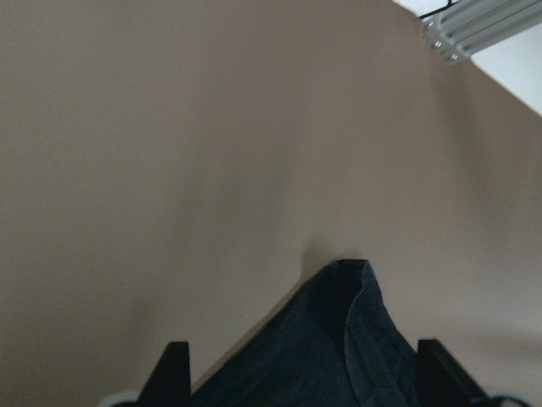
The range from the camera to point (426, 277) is 0.50m.
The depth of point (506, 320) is 0.60m.
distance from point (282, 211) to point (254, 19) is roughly 0.20m
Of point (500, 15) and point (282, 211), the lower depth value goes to point (282, 211).
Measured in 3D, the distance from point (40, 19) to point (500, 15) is 0.54m.
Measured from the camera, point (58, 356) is 0.26m away.
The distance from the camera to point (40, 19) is 0.30m.
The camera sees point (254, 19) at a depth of 0.41m.
